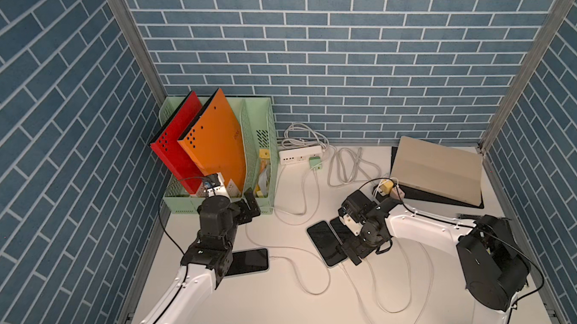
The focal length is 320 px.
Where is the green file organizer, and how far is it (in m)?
(169, 107), 1.002 m
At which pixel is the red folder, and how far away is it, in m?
(167, 144), 0.840 m
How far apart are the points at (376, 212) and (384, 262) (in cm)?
30.4
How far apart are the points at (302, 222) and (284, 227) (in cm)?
6.2
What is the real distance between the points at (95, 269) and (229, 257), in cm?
40.1
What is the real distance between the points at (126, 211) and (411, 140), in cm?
100.0
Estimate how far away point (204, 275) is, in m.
0.563
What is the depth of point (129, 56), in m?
0.938
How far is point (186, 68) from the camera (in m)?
1.017
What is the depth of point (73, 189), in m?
0.708
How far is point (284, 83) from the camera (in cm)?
106.3
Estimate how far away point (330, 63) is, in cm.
99.3
